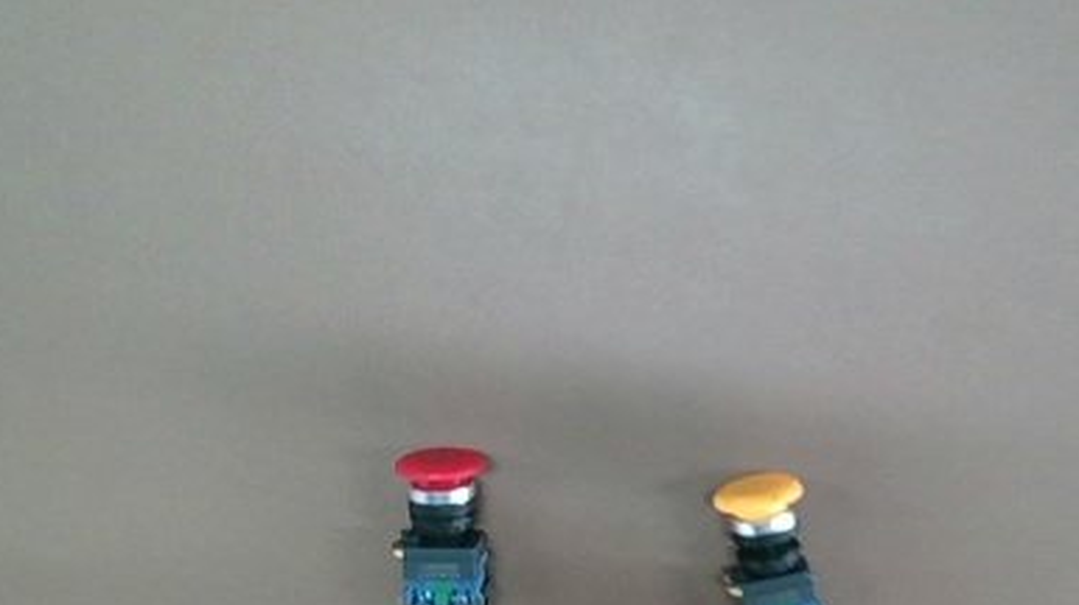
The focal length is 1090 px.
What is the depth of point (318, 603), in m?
0.50
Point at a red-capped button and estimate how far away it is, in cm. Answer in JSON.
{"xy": [433, 469], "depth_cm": 46.7}
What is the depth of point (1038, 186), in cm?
47.4
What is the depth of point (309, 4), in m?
0.45
